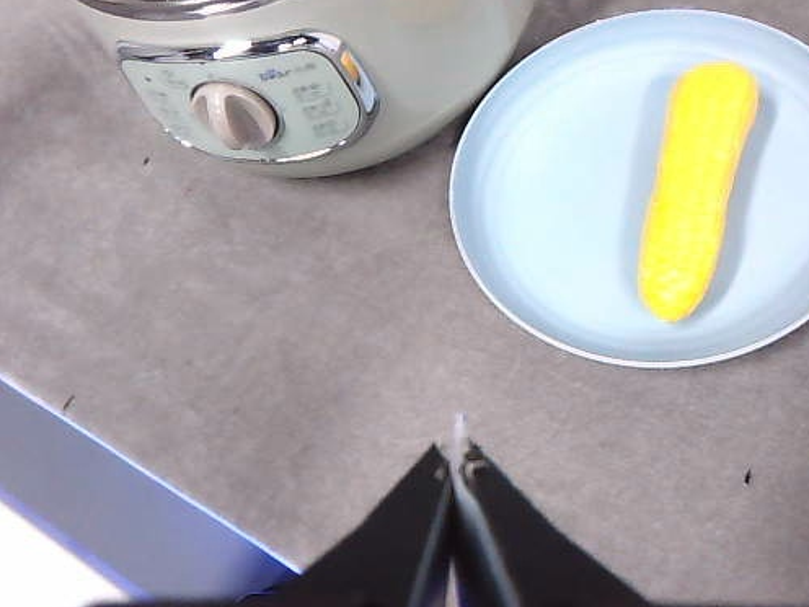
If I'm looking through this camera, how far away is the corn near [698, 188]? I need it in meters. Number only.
0.333
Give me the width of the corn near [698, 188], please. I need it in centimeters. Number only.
3.4
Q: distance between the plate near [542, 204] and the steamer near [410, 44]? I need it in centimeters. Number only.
10.4
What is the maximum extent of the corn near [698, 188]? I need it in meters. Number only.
0.130
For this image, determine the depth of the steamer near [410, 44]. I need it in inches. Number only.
13.5
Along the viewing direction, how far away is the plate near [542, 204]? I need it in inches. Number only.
15.1
